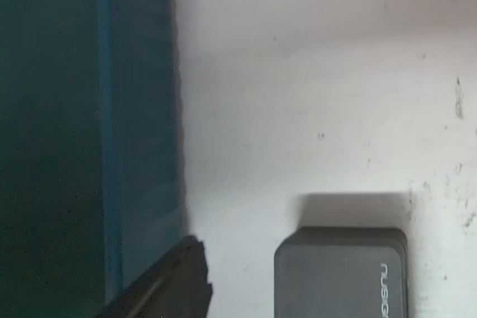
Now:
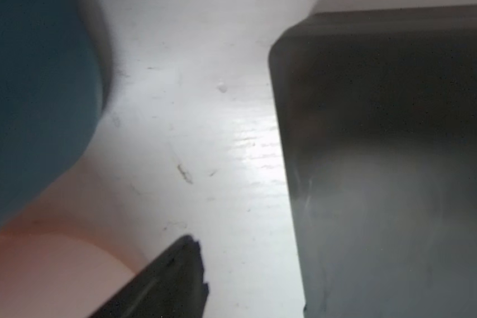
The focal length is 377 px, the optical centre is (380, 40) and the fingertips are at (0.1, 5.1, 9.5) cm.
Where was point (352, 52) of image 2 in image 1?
[315, 253]
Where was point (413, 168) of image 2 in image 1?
out of view
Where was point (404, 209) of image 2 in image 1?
out of view
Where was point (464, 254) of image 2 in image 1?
out of view
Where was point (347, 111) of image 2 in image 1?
[311, 287]
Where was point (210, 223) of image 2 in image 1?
out of view
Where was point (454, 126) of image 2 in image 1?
[364, 300]
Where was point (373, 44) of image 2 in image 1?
[325, 250]
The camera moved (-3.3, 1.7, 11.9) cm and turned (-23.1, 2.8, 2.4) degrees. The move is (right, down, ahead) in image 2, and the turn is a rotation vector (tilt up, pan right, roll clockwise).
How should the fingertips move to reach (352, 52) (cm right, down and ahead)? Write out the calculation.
Same point in image 1: (315, 253)
Lens distortion: small
With the camera's turn undone = (315, 253) rotated by (23.1, -2.8, -2.4) degrees = (310, 85)
Shift in x = 310 − 352 = -42 px
Pixels from centre = 310 − 380 = -70 px
Depth = (focal length × move right − pixels from centre × move ahead) ÷ shift = (377 × (-3.3) − (-70) × 11.9) ÷ (-42) = (-1244.1 − (-833)) ÷ (-42) = -411.1 ÷ (-42) = 9.8 cm
Right of the camera = (x − centre x) × depth ÷ focal length = (352 − 380) × 9.8 ÷ 377 = -0.7 cm
Down from the camera = (y − centre y) × depth ÷ focal length = (52 − 40) × 9.8 ÷ 377 = 0.3 cm
Offset = (right, down, depth) − fingertips = (-0.7, 0.3, 9.8) − (0.1, 5.1, 9.5) = (-0.8, -4.8, 0.3) cm
Would closing now pinch that exact spot? no
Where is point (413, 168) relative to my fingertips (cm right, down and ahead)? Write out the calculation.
Same point in image 1: out of view, so can't triangulate
Estimated depth ≈ 10.0 cm
Right of the camera ≈ 0.9 cm
Down from the camera ≈ 3.2 cm
Offset = (right, down, depth) − fingertips = (0.9, 3.2, 10.0) − (0.1, 5.1, 9.5) = (0.8, -1.9, 0.5) cm
Would closing now pinch that exact spot? maybe
